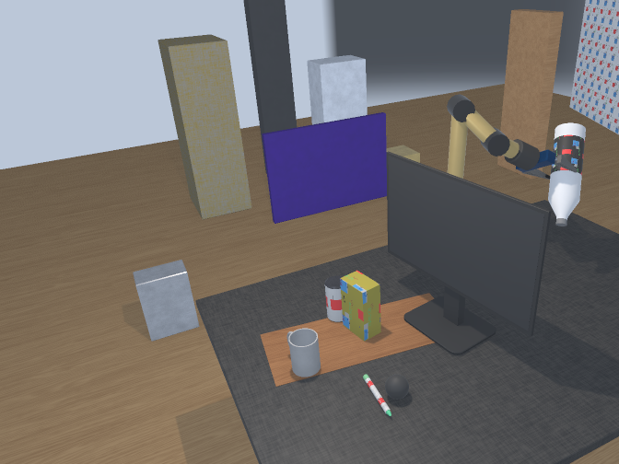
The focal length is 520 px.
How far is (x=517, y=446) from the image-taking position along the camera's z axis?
1055mm

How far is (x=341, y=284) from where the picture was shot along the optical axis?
55.34 inches

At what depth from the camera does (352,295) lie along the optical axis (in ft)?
4.51

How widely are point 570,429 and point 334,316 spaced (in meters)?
0.66

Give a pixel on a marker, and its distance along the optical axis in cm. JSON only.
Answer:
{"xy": [377, 395], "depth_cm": 120.8}

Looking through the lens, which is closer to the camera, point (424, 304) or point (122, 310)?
point (424, 304)

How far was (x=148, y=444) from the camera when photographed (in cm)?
194.3

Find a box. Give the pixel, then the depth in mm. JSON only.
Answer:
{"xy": [361, 305], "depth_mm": 1351}

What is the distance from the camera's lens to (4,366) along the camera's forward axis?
242.3 cm

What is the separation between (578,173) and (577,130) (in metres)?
0.14

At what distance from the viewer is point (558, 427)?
3.563 feet

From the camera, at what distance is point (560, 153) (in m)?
1.50

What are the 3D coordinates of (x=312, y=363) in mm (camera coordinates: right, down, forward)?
(10, 327, 1289)

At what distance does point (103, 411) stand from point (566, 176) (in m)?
1.91

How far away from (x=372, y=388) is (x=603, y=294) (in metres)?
0.80

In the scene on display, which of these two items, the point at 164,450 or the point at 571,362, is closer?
the point at 571,362

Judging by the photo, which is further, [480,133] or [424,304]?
[424,304]

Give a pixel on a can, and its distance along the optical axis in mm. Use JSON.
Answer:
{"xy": [333, 298], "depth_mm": 1448}

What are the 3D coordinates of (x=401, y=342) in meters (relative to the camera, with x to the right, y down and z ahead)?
(0.249, 0.301, 1.382)

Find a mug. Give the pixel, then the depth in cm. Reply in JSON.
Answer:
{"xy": [304, 355], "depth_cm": 127.1}

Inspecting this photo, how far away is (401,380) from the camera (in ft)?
3.89
